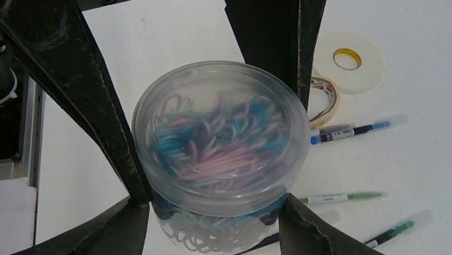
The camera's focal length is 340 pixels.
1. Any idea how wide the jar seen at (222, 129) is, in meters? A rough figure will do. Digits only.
0.06
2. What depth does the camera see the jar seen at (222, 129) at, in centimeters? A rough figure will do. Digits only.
12
